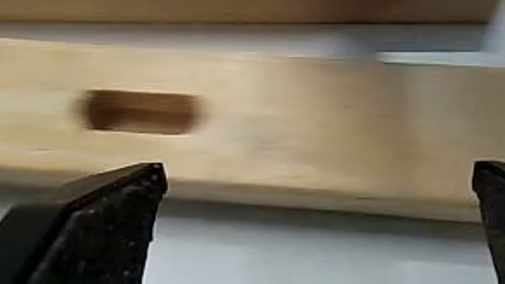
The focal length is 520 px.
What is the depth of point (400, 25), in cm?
15.9
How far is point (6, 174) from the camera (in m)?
0.14
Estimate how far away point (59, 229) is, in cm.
6.7
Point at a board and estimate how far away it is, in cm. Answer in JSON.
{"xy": [374, 137], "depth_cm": 13.0}
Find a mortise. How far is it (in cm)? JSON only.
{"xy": [170, 115], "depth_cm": 14.4}
